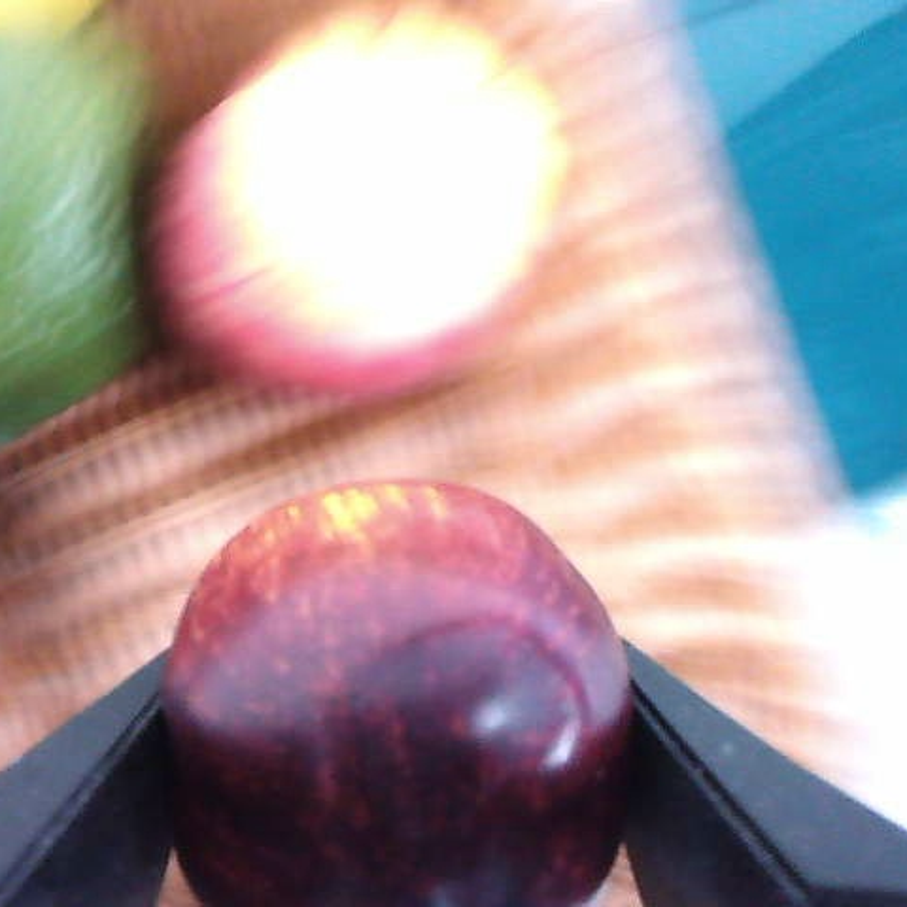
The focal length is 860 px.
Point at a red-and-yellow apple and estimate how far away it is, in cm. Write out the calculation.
Position in the image: (367, 201)
Endpoints: (239, 87), (489, 337)
Apparent size = sqrt((489 - 239)**2 + (337 - 87)**2) = 354 px
Physical size ~ 6.9 cm
Distance = focal length * physical size / apparent size = 860 * 6.9 / 354 = 16.8 cm
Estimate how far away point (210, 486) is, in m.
0.223
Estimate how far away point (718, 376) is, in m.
0.203
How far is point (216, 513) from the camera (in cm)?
22.2
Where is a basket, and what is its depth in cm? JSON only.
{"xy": [407, 465], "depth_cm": 23.2}
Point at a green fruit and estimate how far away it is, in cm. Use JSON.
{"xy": [0, 220], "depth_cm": 16.8}
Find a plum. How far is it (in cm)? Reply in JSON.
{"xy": [399, 698], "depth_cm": 8.3}
